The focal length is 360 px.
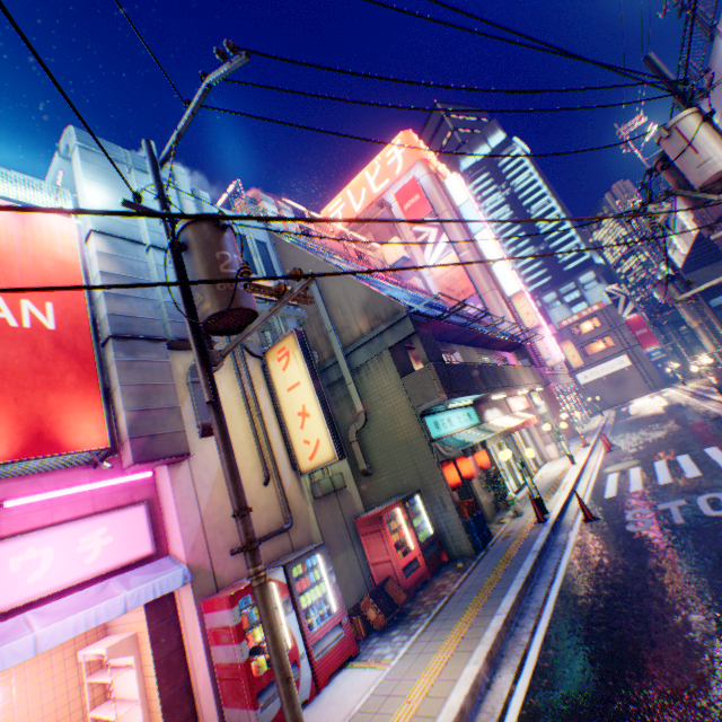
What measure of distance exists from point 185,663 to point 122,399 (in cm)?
471

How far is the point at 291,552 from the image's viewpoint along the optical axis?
7.97 m

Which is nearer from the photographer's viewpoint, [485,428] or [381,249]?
[485,428]

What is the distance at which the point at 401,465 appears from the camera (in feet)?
38.0

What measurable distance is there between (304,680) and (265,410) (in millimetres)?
5424

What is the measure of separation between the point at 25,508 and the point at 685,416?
26.5 meters

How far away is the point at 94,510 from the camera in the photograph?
6.21 m

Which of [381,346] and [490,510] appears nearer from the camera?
[381,346]

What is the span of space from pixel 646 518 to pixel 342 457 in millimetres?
7315

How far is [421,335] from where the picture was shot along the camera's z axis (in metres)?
11.9

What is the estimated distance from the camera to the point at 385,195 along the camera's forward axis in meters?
37.9

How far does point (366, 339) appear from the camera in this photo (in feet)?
40.6

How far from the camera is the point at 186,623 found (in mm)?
6359

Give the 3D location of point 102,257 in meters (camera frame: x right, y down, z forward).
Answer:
(-5.29, -2.11, 7.37)

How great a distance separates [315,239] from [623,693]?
24.6 m

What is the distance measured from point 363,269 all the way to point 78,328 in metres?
16.5

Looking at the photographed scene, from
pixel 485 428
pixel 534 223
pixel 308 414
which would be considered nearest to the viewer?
pixel 308 414

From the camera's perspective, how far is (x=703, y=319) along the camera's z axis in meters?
33.2

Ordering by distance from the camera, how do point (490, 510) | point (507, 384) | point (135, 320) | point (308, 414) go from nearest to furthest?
point (135, 320) → point (308, 414) → point (490, 510) → point (507, 384)

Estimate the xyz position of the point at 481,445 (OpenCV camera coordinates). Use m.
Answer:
(3.95, 2.76, 11.87)

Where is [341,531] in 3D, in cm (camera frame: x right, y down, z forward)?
(-51, 438, 925)

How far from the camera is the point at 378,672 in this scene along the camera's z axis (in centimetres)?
604
